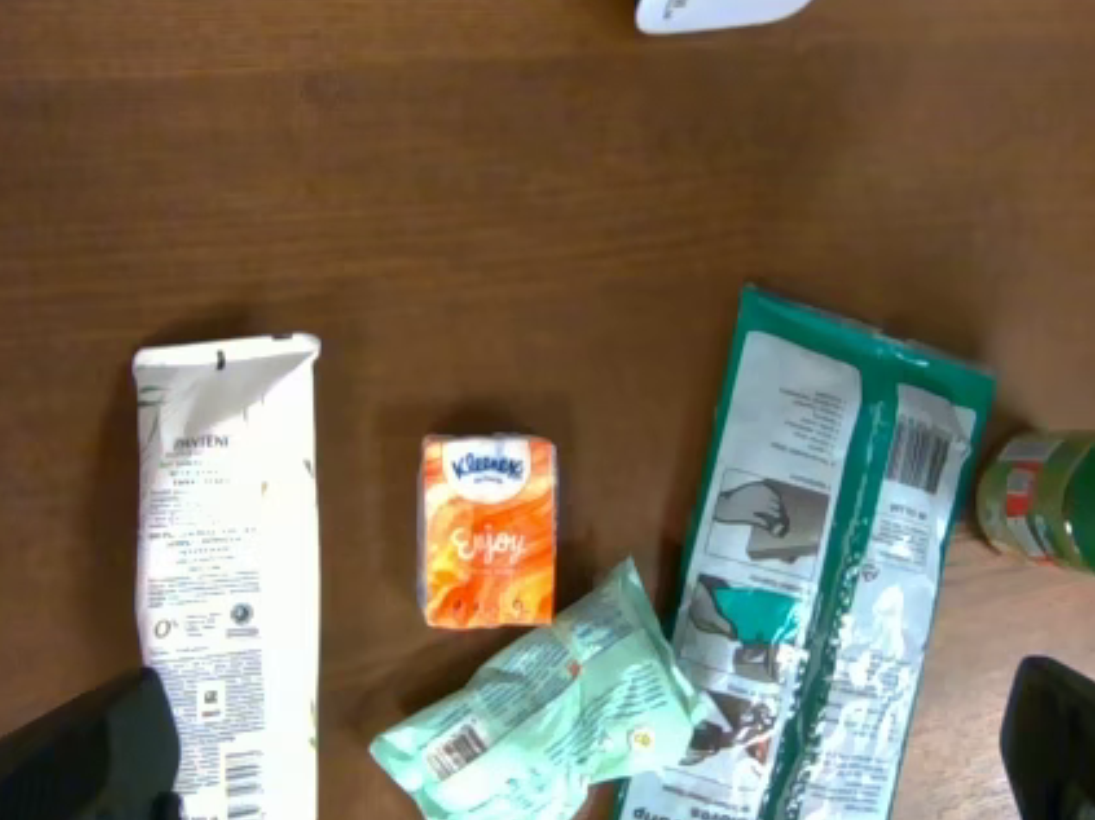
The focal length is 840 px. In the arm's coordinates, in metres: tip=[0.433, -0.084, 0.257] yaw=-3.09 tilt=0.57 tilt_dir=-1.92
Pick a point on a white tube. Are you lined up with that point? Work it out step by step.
White tube: pixel (226, 394)
Going straight down, the gripper lands at: (439, 538)
Gap right in the image ≈ -0.079 m
Gap up in the image ≈ 0.054 m
Image right, in the arm's axes = (cos(yaw), sin(yaw)) = (cos(-3.09), sin(-3.09)) = (-0.999, -0.052)
Image up, in the arm's axes = (-sin(yaw), cos(yaw)) = (0.052, -0.999)
Move = gap right × image right + gap up × image up = -0.079 × (-0.999, -0.052) + 0.054 × (0.052, -0.999) = (0.082, -0.050) m
Target = tip + move = (0.433, -0.084) + (0.082, -0.050) = (0.515, -0.134) m
Length of the move = √(0.082² + (-0.050)²) = 0.096 m
Lined up (within 0.02 m)? 0.096 ≥ 0.02, so no
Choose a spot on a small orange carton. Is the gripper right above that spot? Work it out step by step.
Small orange carton: pixel (485, 474)
Going straight down, the gripper lands at: (439, 538)
Gap right in the image ≈ 0.017 m
Gap up in the image ≈ 0.026 m
Image right, in the arm's axes = (cos(yaw), sin(yaw)) = (cos(-3.09), sin(-3.09)) = (-0.999, -0.052)
Image up, in the arm's axes = (-sin(yaw), cos(yaw)) = (0.052, -0.999)
Move = gap right × image right + gap up × image up = 0.017 × (-0.999, -0.052) + 0.026 × (0.052, -0.999) = (-0.016, -0.027) m
Target = tip + move = (0.433, -0.084) + (-0.016, -0.027) = (0.417, -0.111) m
Length of the move = √((-0.016)² + (-0.027)²) = 0.031 m
Lined up (within 0.02 m)? 0.031 ≥ 0.02, so no
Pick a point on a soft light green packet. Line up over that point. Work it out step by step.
Soft light green packet: pixel (578, 710)
Going straight down, the gripper lands at: (439, 538)
Gap right in the image ≈ 0.056 m
Gap up in the image ≈ -0.067 m
Image right, in the arm's axes = (cos(yaw), sin(yaw)) = (cos(-3.09), sin(-3.09)) = (-0.999, -0.052)
Image up, in the arm's axes = (-sin(yaw), cos(yaw)) = (0.052, -0.999)
Move = gap right × image right + gap up × image up = 0.056 × (-0.999, -0.052) + (-0.067) × (0.052, -0.999) = (-0.059, 0.064) m
Target = tip + move = (0.433, -0.084) + (-0.059, 0.064) = (0.374, -0.020) m
Length of the move = √((-0.059)² + 0.064²) = 0.087 m
Lined up before moving (within 0.02 m)? 0.087 ≥ 0.02, so no
